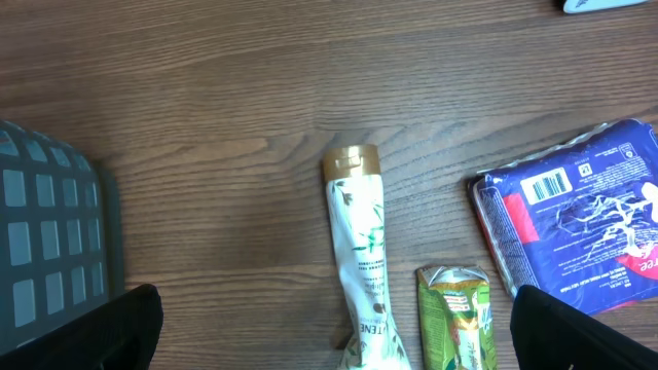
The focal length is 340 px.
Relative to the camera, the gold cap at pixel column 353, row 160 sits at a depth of 10.5 inches.
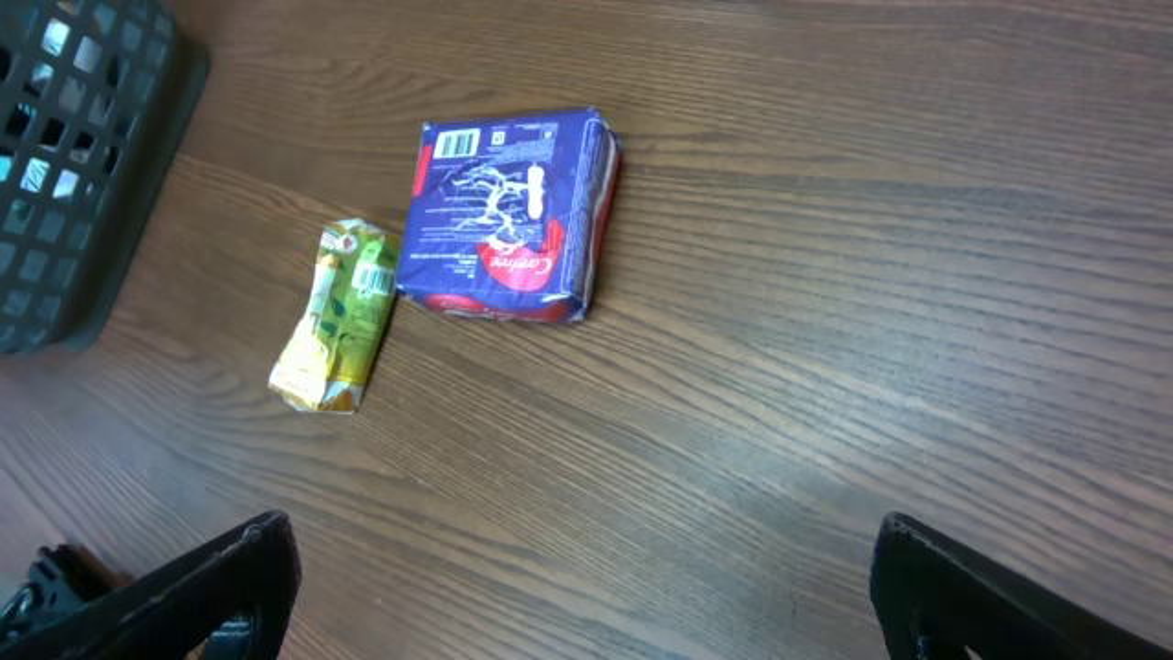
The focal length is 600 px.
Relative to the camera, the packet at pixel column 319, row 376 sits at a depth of 15.9 inches.
